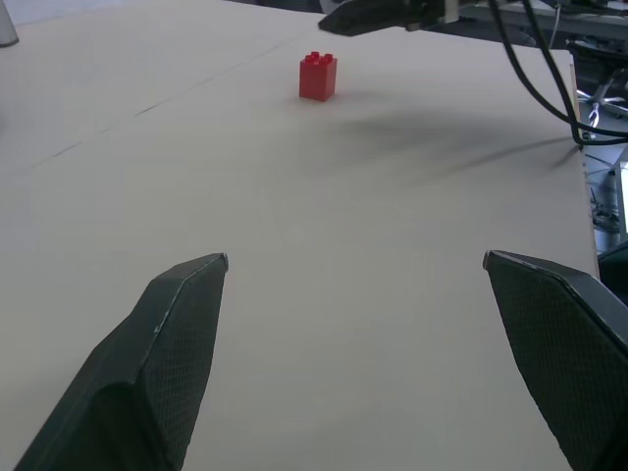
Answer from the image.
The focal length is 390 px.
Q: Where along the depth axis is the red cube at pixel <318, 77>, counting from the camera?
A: About 39.6 centimeters
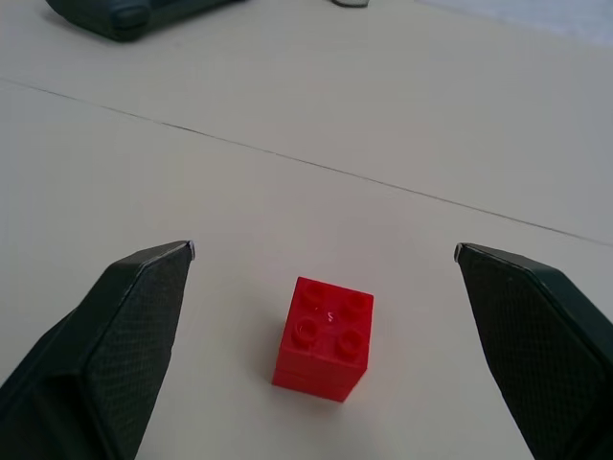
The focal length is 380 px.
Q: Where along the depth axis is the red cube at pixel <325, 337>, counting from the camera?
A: About 13.1 centimeters
